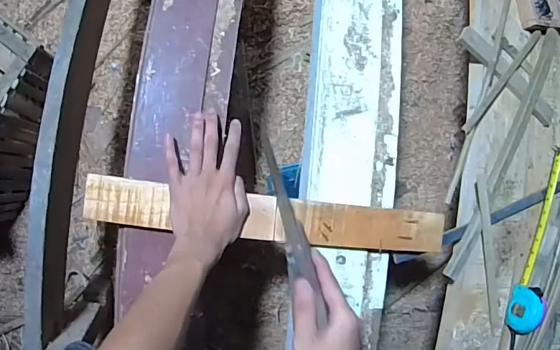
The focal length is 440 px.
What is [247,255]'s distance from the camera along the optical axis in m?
1.045

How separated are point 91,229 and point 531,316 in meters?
1.027

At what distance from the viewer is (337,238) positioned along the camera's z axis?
0.595 metres

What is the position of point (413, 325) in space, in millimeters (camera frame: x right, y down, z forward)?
(396, 451, 1226)

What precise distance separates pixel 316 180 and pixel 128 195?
0.253 m

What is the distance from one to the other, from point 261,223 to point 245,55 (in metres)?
0.585

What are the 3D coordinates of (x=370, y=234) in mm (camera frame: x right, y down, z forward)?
(125, 84, 605)

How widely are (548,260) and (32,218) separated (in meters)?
0.877

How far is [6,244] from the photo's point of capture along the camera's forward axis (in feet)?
3.475

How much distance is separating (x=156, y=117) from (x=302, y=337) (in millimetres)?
334

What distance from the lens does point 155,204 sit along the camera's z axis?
0.541 m

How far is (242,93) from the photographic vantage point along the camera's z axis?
104.9 centimetres

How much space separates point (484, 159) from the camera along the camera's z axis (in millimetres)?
684

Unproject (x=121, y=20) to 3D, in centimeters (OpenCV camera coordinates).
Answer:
(-41.5, -39.9, 105.3)

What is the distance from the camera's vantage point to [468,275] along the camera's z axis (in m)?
0.679

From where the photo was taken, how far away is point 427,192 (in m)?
1.108

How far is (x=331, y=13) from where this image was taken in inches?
24.42
